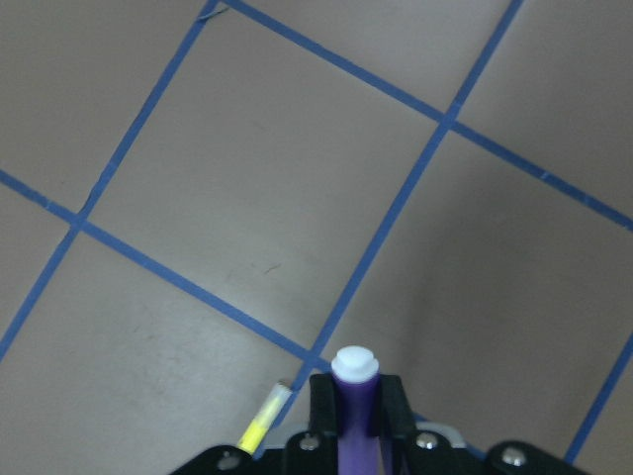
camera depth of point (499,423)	39.8 centimetres
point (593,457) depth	39.7 centimetres
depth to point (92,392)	40.0 centimetres
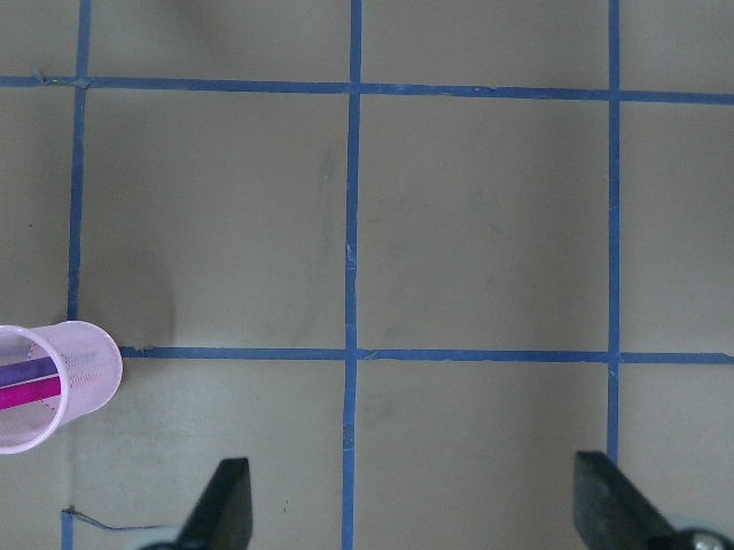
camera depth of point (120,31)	47.4 centimetres
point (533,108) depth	48.4 centimetres
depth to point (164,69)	47.5 centimetres
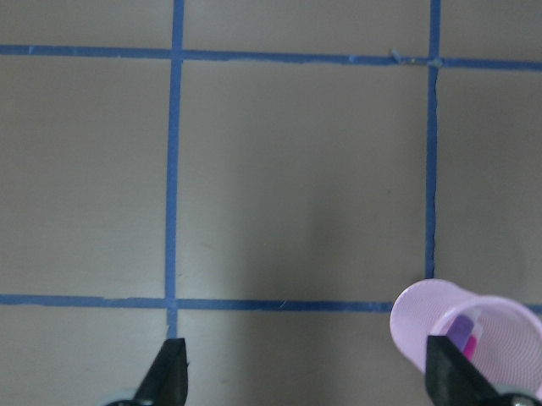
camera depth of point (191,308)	36.9 centimetres
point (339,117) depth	37.5 centimetres
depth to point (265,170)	37.3 centimetres
